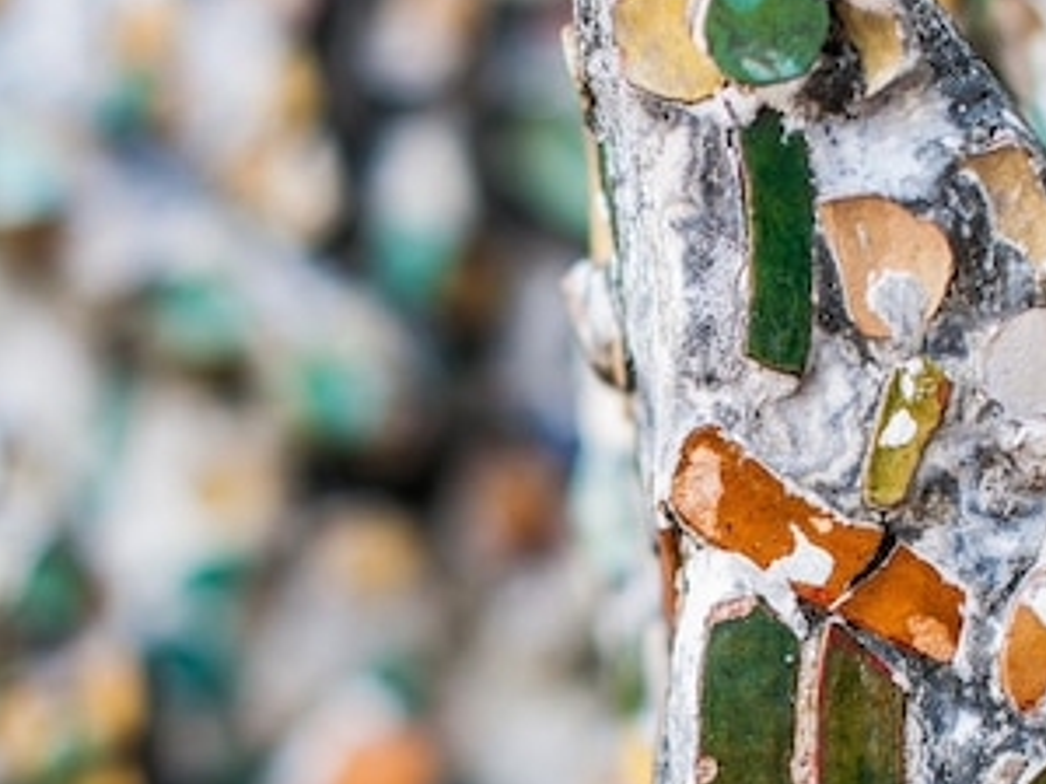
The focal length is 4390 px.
### From this vantage point, how far off is the yellow ceramic tile near 662,29 (mm)? A rough figure will do.
I'd say 784 mm.

### From this vantage point, how far off is the orange ceramic tile near 764,516 (mm)? A rough figure will do.
I'd say 785 mm.

### how long is the orange ceramic tile near 764,516
(Unit: mm) A rough figure will do.
close to 38 mm

